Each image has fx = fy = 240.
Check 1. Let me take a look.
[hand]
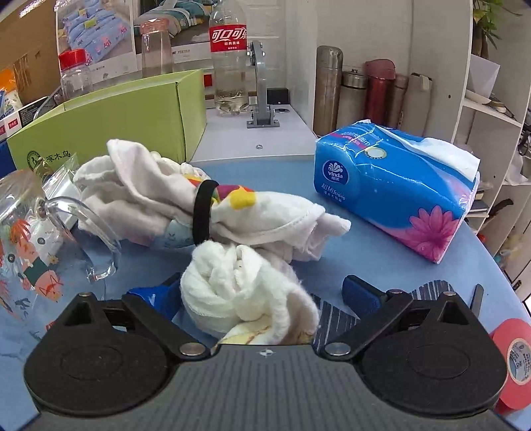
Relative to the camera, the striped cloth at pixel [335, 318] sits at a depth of 134 mm.
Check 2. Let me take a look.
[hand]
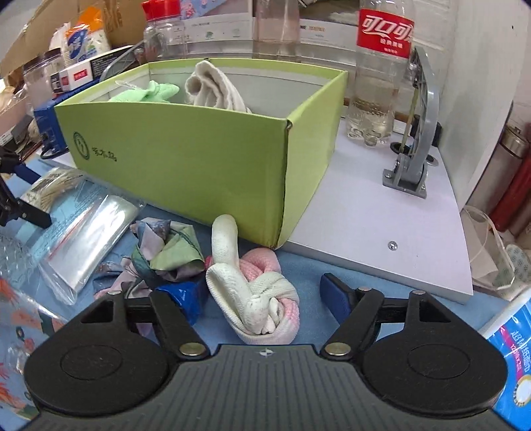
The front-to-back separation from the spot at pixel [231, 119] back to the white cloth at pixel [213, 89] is 28 mm.
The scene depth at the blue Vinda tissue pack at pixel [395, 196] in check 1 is 161 mm.
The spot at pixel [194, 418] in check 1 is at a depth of 33 mm.
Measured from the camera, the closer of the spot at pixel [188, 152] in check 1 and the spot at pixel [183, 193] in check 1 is the spot at pixel [183, 193] in check 1.
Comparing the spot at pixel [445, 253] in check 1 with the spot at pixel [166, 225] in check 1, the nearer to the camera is the spot at pixel [166, 225] in check 1.
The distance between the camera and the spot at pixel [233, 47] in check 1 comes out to 315 mm.
